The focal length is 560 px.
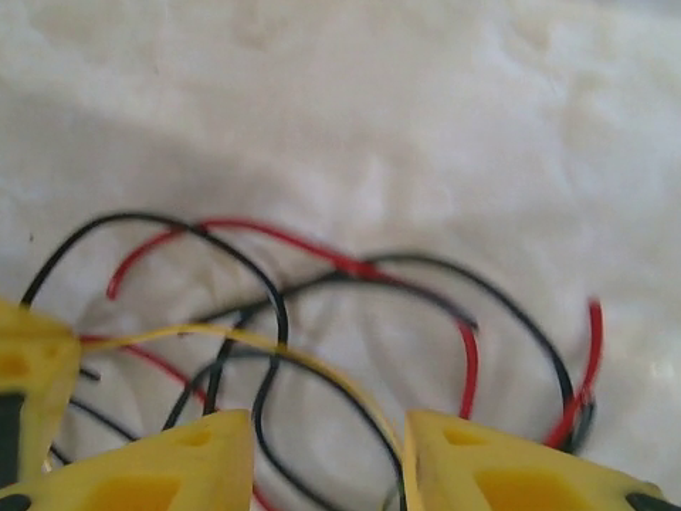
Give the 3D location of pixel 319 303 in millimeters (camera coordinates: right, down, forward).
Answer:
(-7, 15, 176)

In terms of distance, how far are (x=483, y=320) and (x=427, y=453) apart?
0.309ft

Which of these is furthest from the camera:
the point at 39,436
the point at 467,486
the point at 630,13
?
the point at 630,13

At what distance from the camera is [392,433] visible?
17.4 centimetres

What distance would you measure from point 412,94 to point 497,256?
5.5 centimetres

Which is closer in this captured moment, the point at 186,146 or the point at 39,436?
the point at 39,436

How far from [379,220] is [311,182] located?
2.5 centimetres

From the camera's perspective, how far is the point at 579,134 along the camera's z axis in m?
0.161

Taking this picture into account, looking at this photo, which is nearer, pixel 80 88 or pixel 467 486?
pixel 467 486

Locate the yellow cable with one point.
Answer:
[212,331]

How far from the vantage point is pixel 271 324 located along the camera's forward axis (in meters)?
0.179

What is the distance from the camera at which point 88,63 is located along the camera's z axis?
0.610 feet

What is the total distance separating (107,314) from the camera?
0.189 metres

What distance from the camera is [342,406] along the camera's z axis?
0.176 metres

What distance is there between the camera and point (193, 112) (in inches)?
7.10

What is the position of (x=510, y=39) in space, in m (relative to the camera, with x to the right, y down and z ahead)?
(0.050, -0.064, 0.163)

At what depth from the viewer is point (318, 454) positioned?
178 mm

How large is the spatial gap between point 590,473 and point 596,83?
0.125 meters
